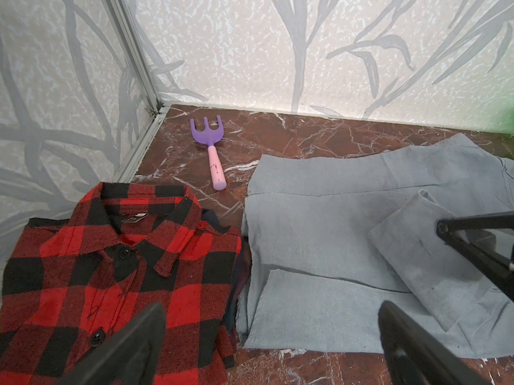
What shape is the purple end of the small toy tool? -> A three-pronged fork
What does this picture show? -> A red-and-black plaid shirt, a grey piece of fabric and a small purple and pink toy fork lie on a dark reddish-brown marbled surface, with black gripper parts in view.
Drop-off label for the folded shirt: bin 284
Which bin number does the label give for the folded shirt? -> The label says bin 284.
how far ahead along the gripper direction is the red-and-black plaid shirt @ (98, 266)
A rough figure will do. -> Still 129 millimeters.
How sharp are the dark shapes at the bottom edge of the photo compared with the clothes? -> Blurry and out of focus
